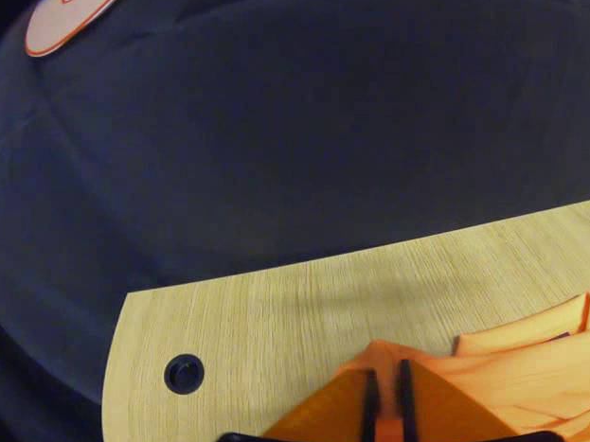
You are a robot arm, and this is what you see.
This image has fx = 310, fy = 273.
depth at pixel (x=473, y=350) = 20.4 cm.
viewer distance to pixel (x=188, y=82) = 20.4 cm.
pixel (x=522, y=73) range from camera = 17.5 cm.
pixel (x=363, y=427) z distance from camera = 7.6 cm.
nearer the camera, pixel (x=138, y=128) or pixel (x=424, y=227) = Pixel (x=138, y=128).
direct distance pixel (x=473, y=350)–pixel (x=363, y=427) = 18.9 cm.
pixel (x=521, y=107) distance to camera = 20.0 cm.
